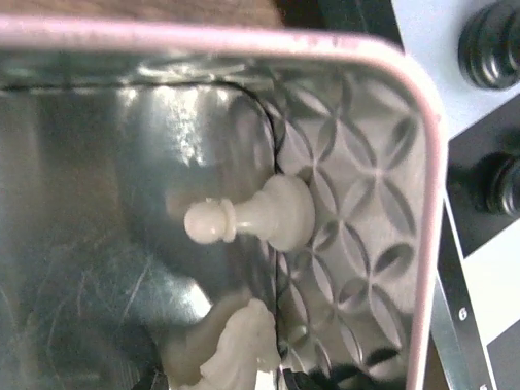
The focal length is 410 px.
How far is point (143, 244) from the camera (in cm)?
8.7
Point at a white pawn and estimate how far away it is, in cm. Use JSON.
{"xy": [255, 216], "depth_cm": 7.9}
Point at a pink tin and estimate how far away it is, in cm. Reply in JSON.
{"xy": [422, 206], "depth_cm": 5.2}
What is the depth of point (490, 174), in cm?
9.7
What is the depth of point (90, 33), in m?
0.037
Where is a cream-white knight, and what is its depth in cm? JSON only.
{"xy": [238, 355], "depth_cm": 9.6}
